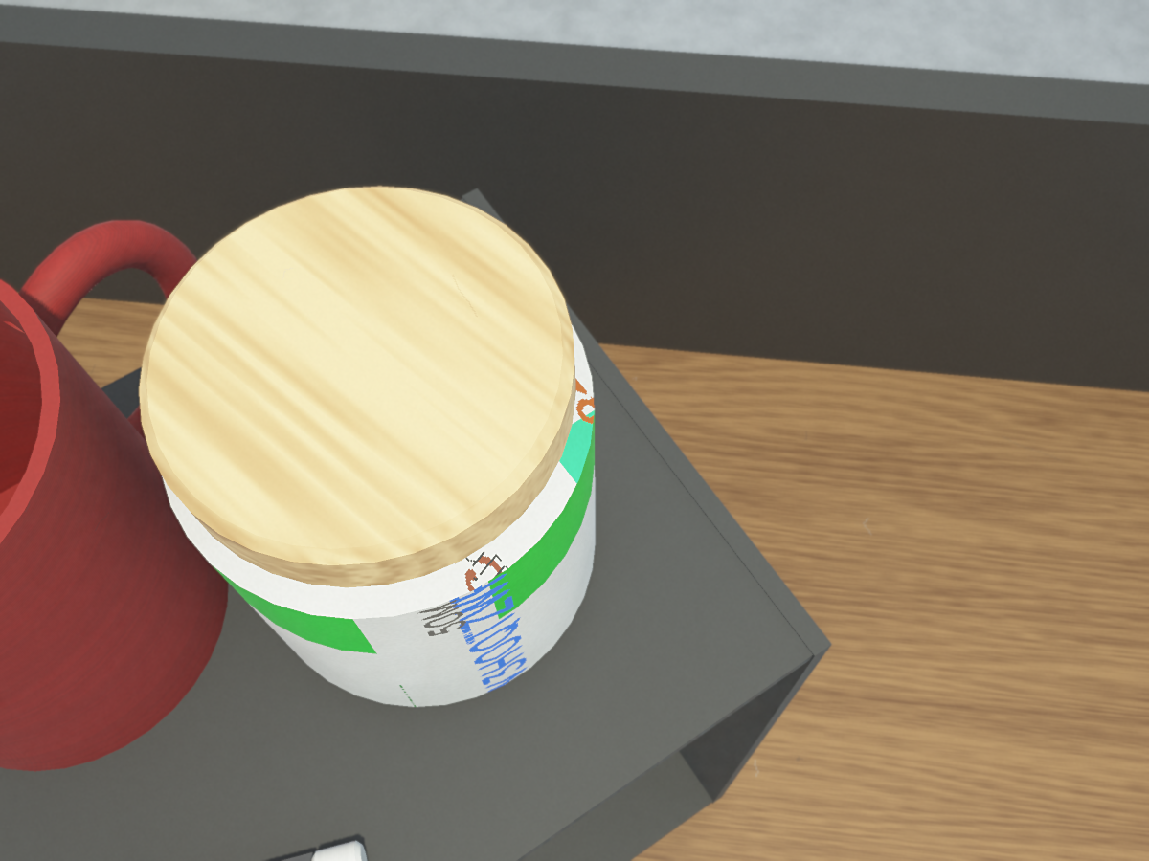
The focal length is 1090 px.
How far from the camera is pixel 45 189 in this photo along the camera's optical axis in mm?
519

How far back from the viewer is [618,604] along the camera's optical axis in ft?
0.858

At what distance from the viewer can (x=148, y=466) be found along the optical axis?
22.4cm

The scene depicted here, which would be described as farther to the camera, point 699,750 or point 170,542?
point 699,750

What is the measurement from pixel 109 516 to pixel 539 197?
1.026 ft

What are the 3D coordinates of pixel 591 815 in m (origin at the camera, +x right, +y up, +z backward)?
(0.007, -0.168, -0.476)

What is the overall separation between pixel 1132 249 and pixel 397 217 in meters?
0.384

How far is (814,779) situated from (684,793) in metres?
0.059

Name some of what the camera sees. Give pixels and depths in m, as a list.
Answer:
- mug (89, 529): 0.194 m

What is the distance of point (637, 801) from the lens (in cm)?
47.9

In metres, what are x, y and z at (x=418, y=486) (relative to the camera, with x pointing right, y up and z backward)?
(-0.025, -0.009, -0.173)

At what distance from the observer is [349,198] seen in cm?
19.8

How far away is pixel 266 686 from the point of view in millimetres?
254

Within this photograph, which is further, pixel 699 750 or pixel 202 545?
pixel 699 750

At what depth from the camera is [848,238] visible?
1.582ft

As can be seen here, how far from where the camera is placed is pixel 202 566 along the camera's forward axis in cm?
24.8

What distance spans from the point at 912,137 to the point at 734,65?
0.074 meters
